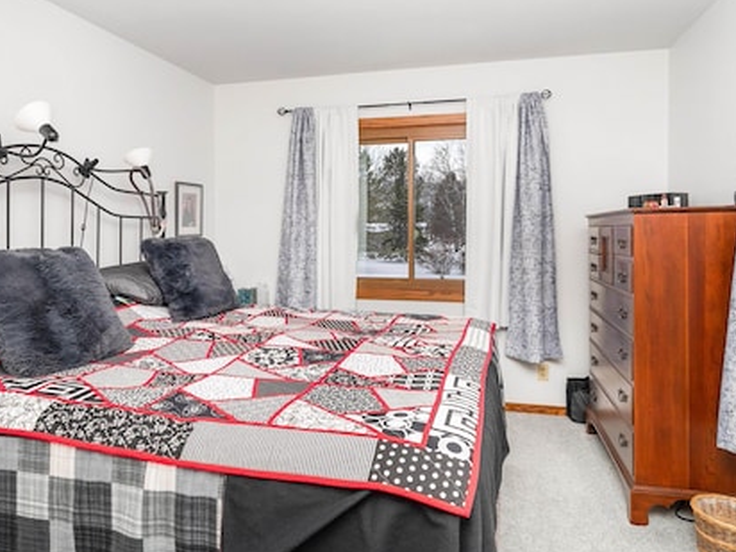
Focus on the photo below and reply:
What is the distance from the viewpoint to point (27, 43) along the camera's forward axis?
2.41 metres

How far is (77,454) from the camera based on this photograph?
4.19 ft

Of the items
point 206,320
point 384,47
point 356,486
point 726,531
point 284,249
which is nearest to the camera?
point 356,486

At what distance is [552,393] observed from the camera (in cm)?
400

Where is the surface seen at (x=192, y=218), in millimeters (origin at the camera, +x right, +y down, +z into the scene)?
(-1365, -444, 3998)

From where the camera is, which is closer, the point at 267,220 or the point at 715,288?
the point at 715,288

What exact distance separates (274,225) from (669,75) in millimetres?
2999

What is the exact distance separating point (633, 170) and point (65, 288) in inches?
141

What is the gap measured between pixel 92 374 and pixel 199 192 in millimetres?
2627

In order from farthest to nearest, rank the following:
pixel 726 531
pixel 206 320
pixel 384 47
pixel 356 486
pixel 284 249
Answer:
1. pixel 284 249
2. pixel 384 47
3. pixel 206 320
4. pixel 726 531
5. pixel 356 486

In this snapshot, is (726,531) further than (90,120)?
No

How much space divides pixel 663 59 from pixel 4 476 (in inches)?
167

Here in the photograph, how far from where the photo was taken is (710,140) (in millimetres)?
3069

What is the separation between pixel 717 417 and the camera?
8.12ft

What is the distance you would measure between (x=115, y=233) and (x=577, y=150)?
3152 millimetres

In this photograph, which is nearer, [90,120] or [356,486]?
[356,486]

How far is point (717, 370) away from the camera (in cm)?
245

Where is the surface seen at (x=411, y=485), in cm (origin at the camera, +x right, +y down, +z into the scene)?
(8, 42, 112)

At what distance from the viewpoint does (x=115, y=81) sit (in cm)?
305

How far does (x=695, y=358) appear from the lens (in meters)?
2.48

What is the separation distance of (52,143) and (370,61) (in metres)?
2.19

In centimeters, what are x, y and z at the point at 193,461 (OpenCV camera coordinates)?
(-40, 42, 121)

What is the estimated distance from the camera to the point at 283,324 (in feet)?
8.81
